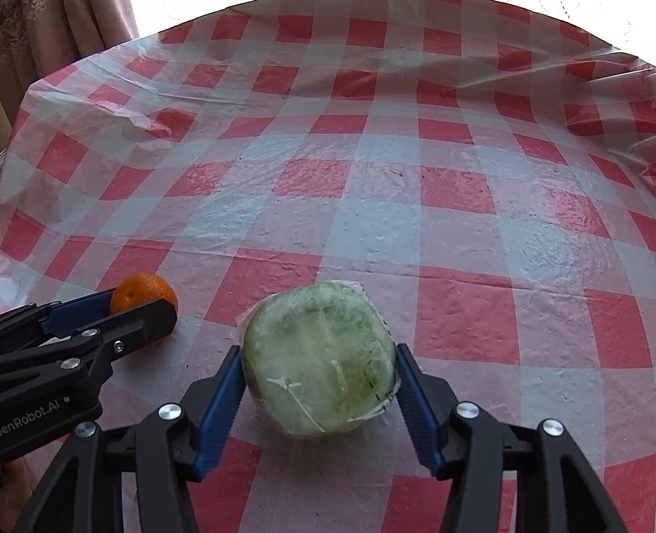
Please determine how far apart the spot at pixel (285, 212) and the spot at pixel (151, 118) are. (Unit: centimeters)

About 29 cm apart.

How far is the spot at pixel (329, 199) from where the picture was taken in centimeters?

Approximately 22 cm.

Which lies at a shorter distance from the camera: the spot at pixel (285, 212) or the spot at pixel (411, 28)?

The spot at pixel (285, 212) is closer.

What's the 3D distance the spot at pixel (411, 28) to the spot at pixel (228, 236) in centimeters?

It's about 41 cm.

